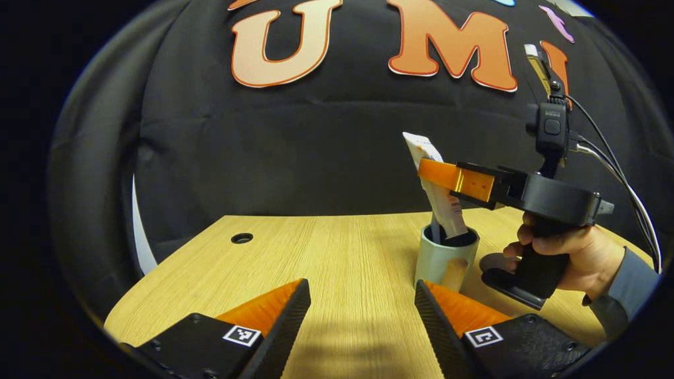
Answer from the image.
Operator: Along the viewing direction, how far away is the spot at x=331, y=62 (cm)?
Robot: 42.8 cm
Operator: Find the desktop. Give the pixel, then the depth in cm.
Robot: x=332, y=260, 38.9 cm
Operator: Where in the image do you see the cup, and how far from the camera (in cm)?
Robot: x=444, y=260, 23.2 cm
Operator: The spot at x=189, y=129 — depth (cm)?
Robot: 52.3 cm
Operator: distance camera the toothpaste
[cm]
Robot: 21.9 cm
